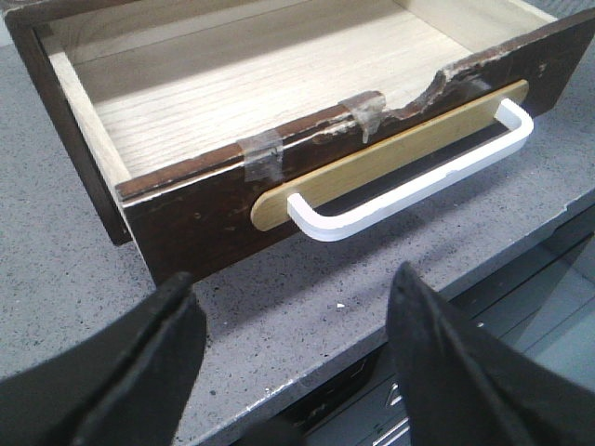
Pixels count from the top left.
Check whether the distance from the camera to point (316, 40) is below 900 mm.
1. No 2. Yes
2
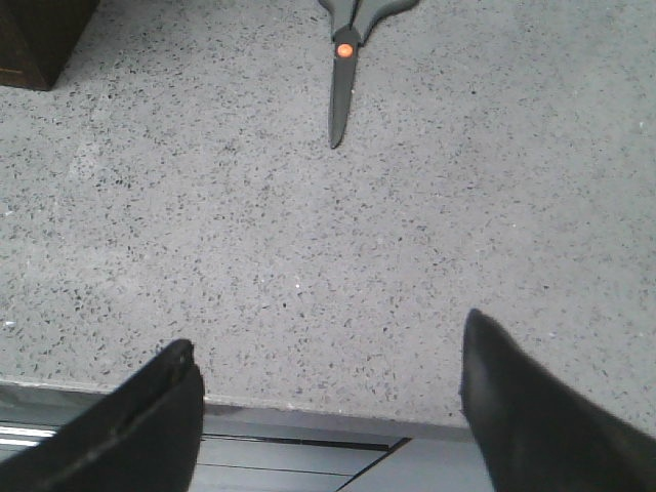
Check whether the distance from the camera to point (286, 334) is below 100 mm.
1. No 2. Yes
1
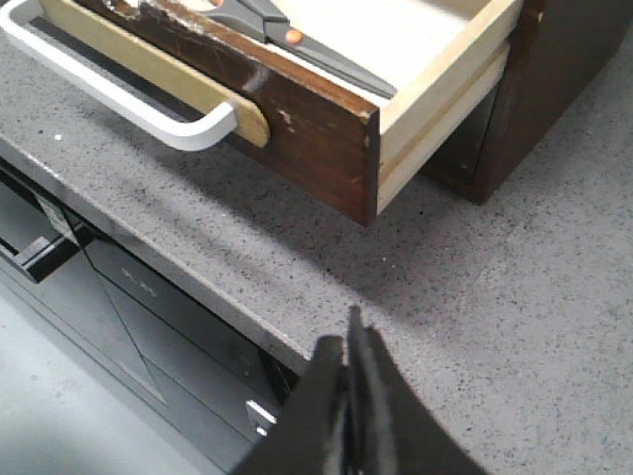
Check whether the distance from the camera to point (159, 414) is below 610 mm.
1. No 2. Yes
1
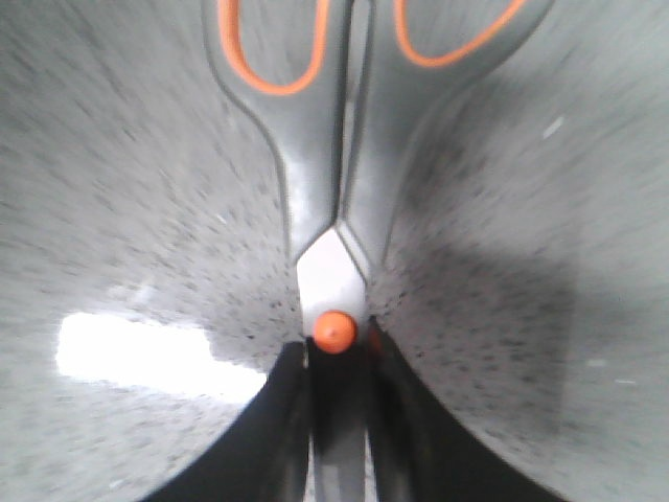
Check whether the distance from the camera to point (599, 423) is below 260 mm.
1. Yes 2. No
1
